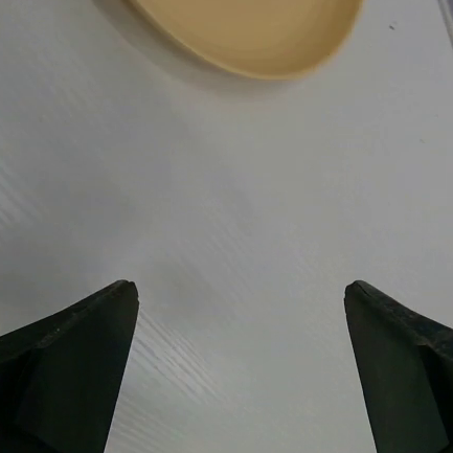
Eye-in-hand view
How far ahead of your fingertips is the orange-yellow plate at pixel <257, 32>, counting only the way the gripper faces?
16.5cm

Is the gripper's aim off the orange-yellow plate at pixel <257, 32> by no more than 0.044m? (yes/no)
Yes

